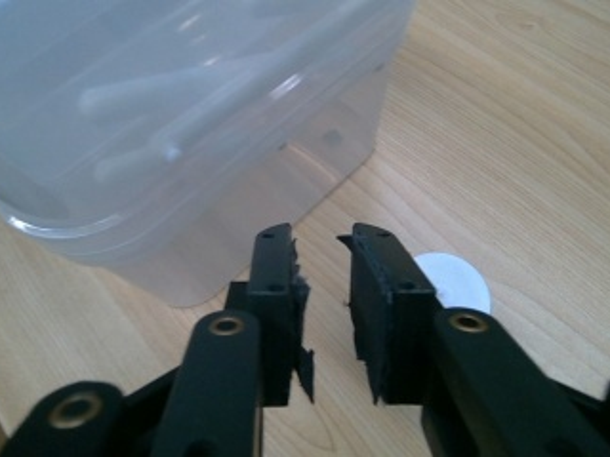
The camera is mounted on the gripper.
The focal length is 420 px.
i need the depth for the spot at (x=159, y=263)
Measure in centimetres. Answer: I'd estimate 17.0 cm.
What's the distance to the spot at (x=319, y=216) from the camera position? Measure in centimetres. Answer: Maybe 25.0 cm.
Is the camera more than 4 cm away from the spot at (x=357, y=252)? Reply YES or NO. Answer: YES
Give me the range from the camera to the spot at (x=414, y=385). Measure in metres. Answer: The spot at (x=414, y=385) sits about 0.079 m away.
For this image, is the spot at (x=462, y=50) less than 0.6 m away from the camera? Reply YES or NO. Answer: YES
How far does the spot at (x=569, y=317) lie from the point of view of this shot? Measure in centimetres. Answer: Roughly 21.8 cm from the viewpoint.
